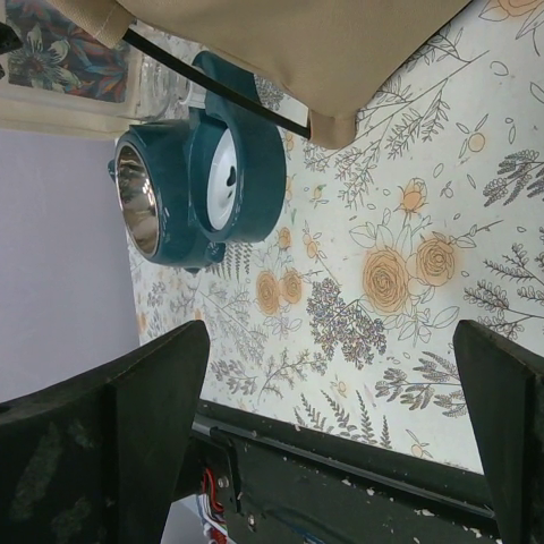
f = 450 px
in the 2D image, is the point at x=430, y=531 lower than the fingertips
yes
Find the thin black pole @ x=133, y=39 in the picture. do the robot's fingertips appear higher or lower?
lower
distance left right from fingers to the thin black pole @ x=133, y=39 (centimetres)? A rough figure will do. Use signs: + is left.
9
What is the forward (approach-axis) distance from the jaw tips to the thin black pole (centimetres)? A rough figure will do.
12
